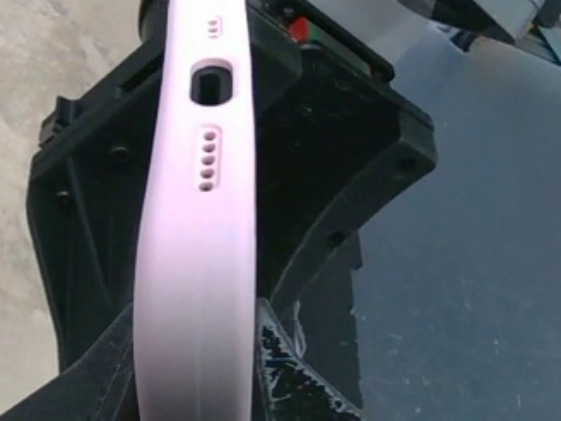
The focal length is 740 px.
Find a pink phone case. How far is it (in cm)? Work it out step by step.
Position in the image: (195, 230)
Edges: (135, 288), (253, 291)
Size in pixels = sqrt((253 - 135)^2 + (291 - 288)^2) = 118 px
Physical size ≈ 1.3 cm
Depth = focal length * physical size / size in pixels = 740 * 1.3 / 118 = 8.2 cm
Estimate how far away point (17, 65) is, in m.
0.557
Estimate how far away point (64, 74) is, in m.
0.573
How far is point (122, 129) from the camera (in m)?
0.210
